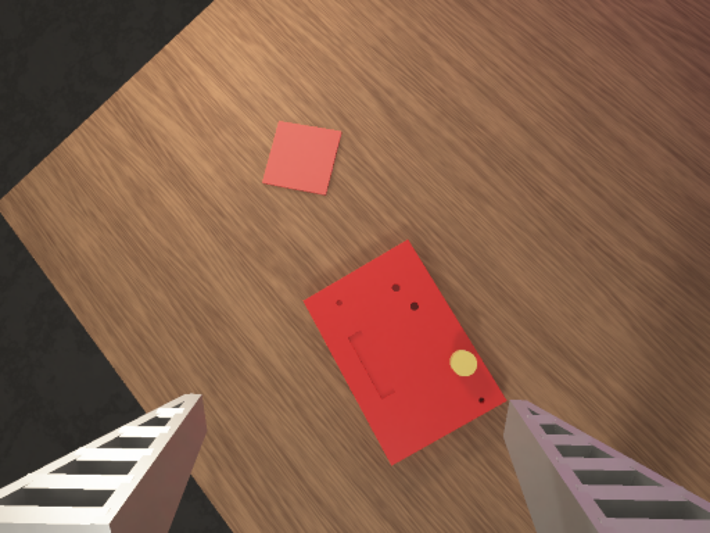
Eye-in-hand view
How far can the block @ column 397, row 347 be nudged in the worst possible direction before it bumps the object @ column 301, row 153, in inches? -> 4 inches.
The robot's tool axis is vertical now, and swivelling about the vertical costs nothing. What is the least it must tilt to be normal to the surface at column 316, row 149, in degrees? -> 0°.
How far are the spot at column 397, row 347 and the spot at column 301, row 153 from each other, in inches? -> 11 inches.
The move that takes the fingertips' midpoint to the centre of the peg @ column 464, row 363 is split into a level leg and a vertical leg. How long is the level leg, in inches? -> 3 inches.
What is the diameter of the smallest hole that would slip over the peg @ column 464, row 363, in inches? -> 1 inch.
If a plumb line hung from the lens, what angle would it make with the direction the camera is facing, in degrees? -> 11°.
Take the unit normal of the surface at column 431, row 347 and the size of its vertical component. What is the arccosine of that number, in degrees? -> 0°.
